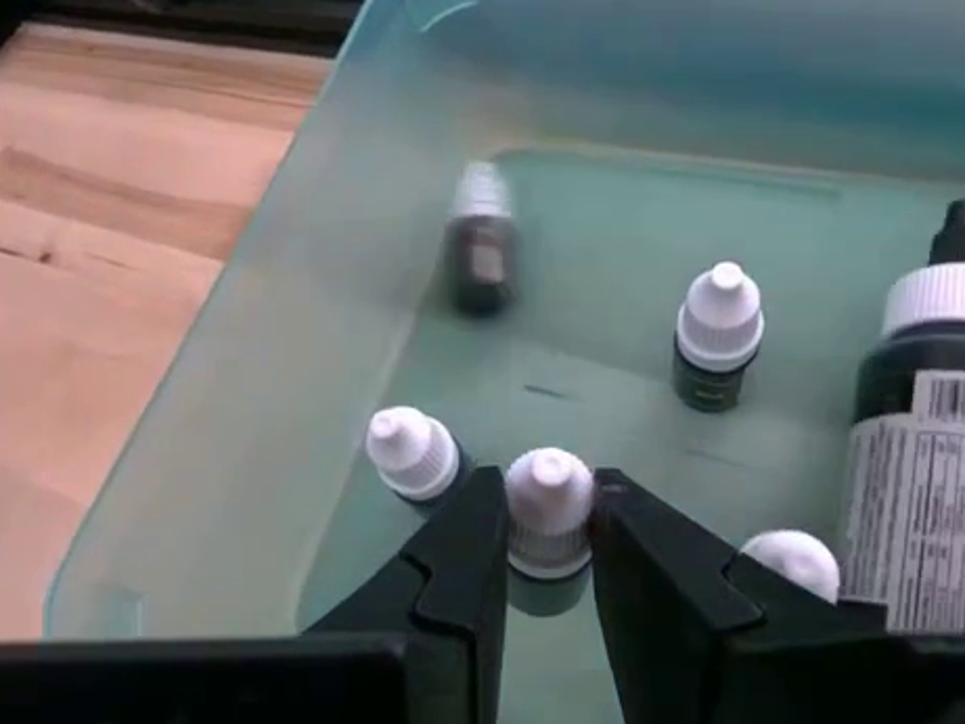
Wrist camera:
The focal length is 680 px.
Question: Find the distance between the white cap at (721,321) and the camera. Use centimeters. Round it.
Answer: 14 centimeters

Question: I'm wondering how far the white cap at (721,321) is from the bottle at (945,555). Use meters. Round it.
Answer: 0.06 meters

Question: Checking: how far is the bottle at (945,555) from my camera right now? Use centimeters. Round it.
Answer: 12 centimeters

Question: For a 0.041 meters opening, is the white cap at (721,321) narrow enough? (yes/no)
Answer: Yes

